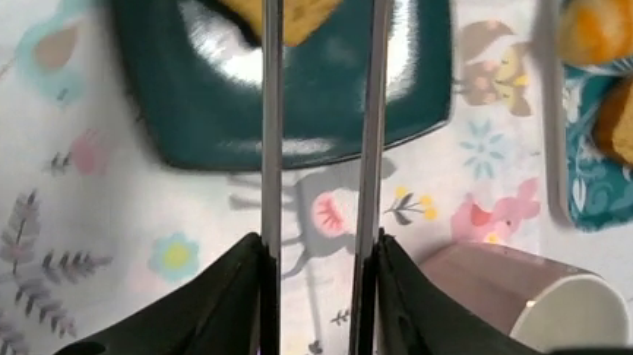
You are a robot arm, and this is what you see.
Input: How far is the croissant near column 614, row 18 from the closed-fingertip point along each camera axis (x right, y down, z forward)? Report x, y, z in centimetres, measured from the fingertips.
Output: (17.4, -11.9, 20.3)
